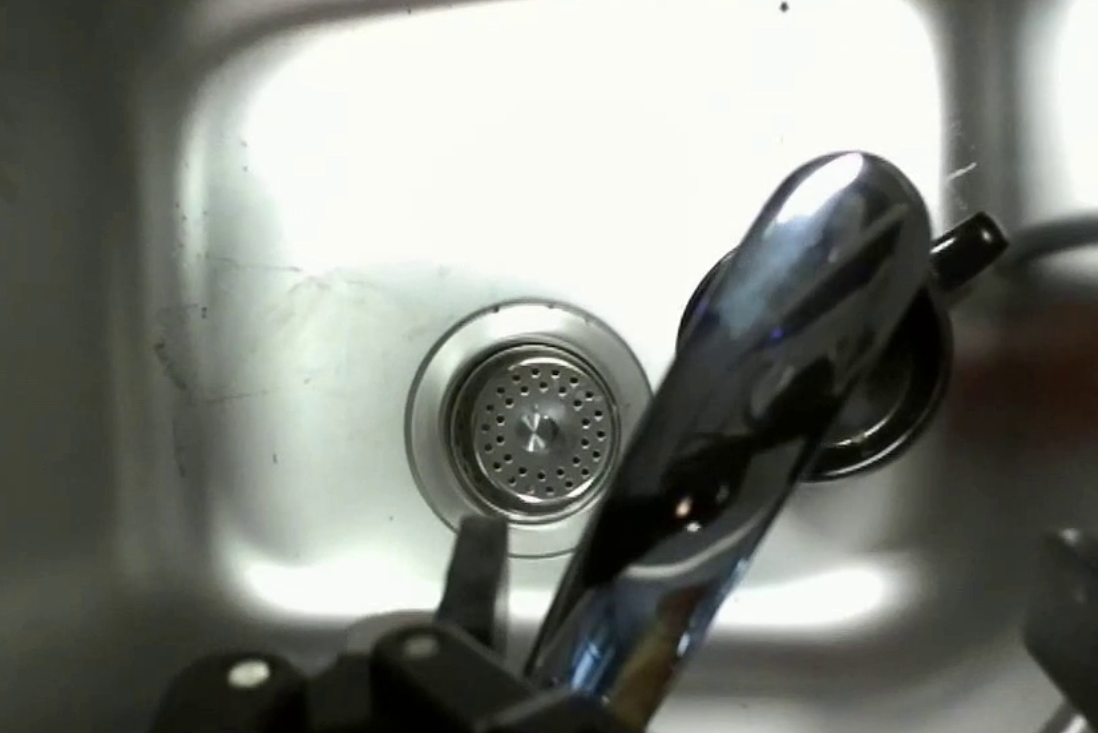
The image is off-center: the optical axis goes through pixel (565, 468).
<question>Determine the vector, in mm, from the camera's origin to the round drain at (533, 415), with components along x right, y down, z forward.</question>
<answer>[-16, -25, 469]</answer>
